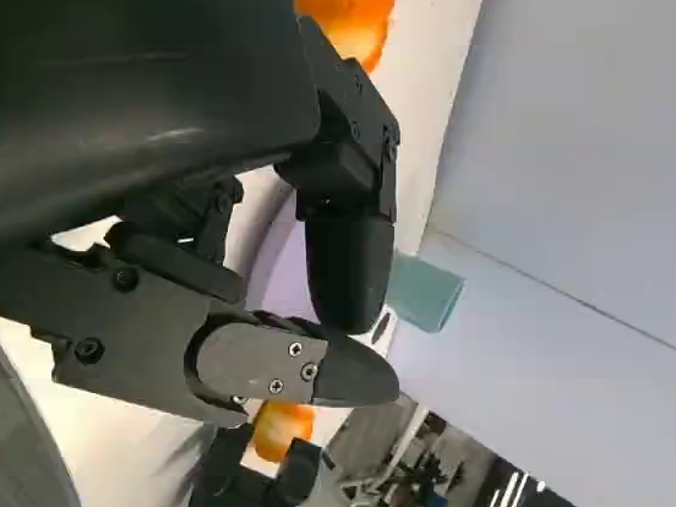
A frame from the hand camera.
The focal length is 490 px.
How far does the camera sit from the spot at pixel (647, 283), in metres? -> 0.563 m
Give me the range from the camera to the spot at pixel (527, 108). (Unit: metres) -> 0.550 m
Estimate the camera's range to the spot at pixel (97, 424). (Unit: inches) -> 10.5 in
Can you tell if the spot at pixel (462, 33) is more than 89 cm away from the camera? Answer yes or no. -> no
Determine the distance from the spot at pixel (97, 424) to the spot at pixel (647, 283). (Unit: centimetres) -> 58.1 cm
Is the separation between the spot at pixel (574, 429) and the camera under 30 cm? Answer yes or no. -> no
